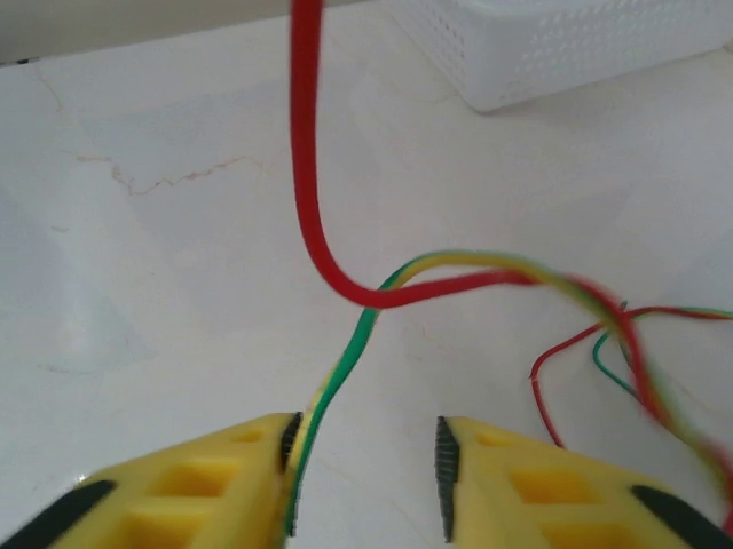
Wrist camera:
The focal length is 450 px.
Is the spot at 259,168 nearer to the camera than the spot at 220,296, or the other way round?
Answer:
The spot at 220,296
What depth would a depth sensor at the camera report for the basket seen at 550,46?
Answer:
30.6 centimetres
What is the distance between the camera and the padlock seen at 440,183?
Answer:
The camera can't see the padlock from here.
What distance separates the spot at 164,363 from the camera?
Answer:
25.0 centimetres
